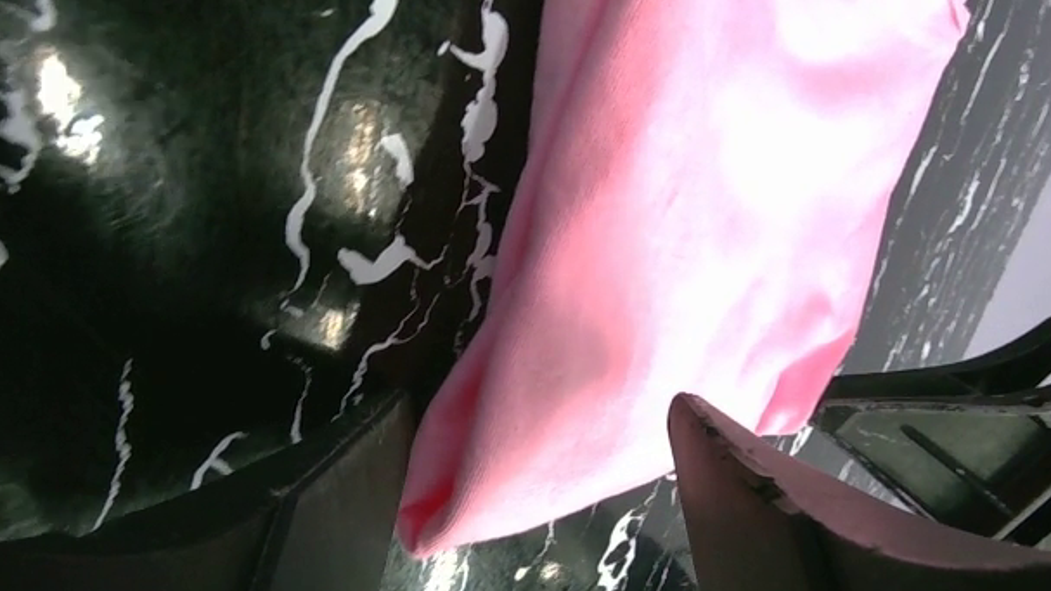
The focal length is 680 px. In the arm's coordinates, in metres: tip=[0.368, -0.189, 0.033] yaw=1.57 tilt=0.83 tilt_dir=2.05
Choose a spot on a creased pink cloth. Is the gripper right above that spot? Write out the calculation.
Creased pink cloth: at (745, 54)
Going straight down, the gripper lands at: (534, 409)
Error right in the image ≈ 0.073 m
Error up in the image ≈ 0.067 m
Image right, in the arm's axes = (cos(yaw), sin(yaw)) = (cos(1.57), sin(1.57)) = (0.001, 1.000)
Image up, in the arm's axes = (-sin(yaw), cos(yaw)) = (-1.000, 0.001)
Move = error right * image right + error up * image up = 0.073 * (0.001, 1.000) + 0.067 * (-1.000, 0.001) = (-0.067, 0.073) m
New position = tip + move = (0.368, -0.189) + (-0.067, 0.073) = (0.301, -0.116) m
Length of the move = sqrt((-0.067)^2 + 0.073^2) = 0.099 m
Lined up (within 0.02 m)? 0.099 >= 0.02, so no
